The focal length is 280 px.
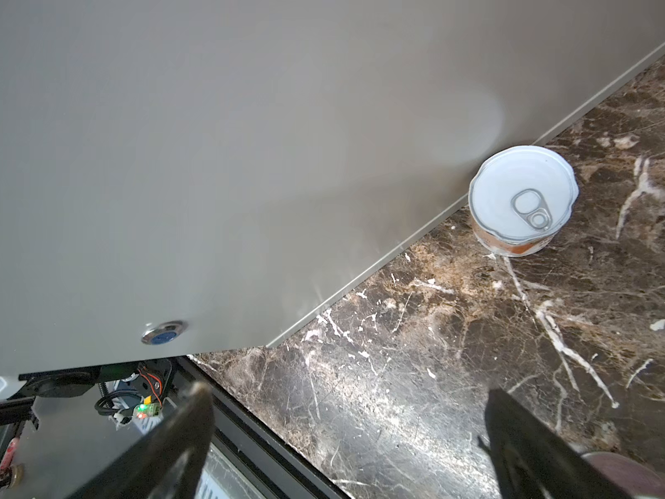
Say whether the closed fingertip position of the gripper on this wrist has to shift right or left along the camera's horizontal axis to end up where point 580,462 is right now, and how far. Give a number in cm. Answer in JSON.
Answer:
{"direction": "right", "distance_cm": 5.1}

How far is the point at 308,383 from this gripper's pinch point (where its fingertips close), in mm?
264

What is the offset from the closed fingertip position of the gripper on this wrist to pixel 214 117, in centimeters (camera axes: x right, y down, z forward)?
(-5.0, -9.7, 1.6)

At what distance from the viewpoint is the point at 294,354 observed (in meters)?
0.355

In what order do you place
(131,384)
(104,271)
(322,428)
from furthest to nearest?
1. (131,384)
2. (322,428)
3. (104,271)

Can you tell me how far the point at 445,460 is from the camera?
0.832ft

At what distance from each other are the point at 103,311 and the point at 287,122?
0.476ft

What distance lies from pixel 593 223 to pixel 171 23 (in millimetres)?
318

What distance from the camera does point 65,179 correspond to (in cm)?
10.4

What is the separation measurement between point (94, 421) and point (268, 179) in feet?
2.047

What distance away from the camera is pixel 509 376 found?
24.2 centimetres

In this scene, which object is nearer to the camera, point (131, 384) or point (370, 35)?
point (370, 35)

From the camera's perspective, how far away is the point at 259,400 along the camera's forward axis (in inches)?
14.43

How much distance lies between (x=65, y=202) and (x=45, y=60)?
0.163 ft

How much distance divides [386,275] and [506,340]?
0.425 feet

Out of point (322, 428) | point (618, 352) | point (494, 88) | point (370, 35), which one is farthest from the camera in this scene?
point (322, 428)

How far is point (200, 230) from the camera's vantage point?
0.502 feet

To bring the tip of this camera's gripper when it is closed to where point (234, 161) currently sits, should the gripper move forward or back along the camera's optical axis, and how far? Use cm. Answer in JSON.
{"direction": "forward", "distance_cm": 3.5}

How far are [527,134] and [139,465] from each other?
0.312 meters

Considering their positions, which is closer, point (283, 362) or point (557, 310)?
point (557, 310)

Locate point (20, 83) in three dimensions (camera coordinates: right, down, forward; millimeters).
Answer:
(-84, -42, 80)

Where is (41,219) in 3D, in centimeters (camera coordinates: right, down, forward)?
(-10.9, -1.1, 11.1)

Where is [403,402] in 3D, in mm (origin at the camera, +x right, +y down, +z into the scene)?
(73, 145, 281)

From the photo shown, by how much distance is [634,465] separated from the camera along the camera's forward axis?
0.189m

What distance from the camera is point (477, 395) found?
0.251 m

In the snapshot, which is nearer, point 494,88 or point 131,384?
point 494,88

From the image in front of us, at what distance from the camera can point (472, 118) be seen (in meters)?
0.189
